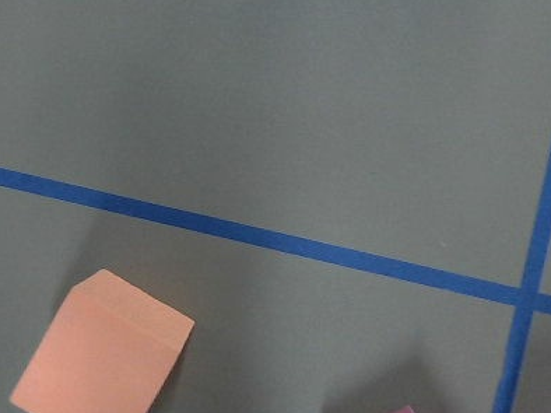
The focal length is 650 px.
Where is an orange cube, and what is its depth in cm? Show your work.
Position in the image: (104, 360)
Edges: (48, 331), (157, 393)
Apparent size = √((157 − 48)² + (393 − 331)²) = 125 px
Actual size ≈ 5.9 cm
Depth = focal length × actual size / apparent size = 650 × 5.9 / 125 = 30.7 cm
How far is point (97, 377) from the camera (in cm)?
30.3
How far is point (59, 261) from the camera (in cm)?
36.4
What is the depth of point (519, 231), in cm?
34.8
